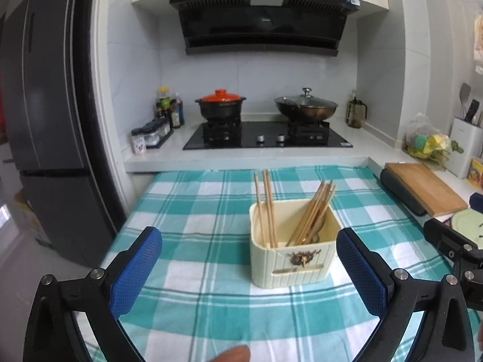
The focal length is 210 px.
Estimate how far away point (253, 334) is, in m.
0.271
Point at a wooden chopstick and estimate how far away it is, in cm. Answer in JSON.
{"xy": [259, 210], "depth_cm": 40.1}
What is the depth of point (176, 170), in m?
0.784
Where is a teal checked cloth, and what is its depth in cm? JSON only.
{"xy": [199, 305], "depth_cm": 32.2}
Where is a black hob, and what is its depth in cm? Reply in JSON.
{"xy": [231, 133], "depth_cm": 96.8}
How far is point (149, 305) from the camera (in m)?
0.306
